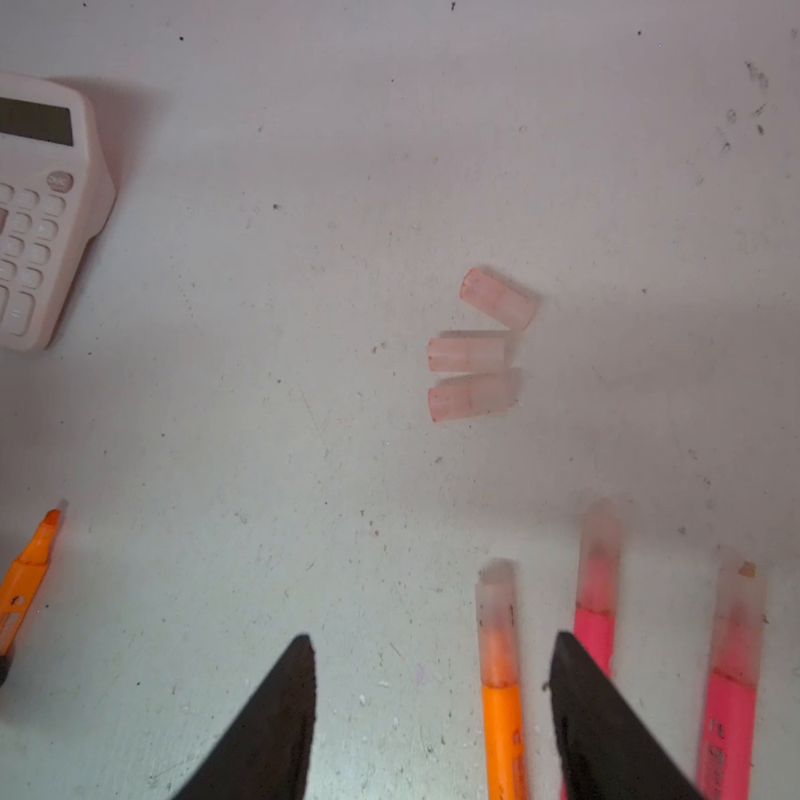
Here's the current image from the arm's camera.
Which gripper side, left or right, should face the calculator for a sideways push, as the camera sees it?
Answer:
left
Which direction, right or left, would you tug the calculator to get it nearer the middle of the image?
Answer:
right
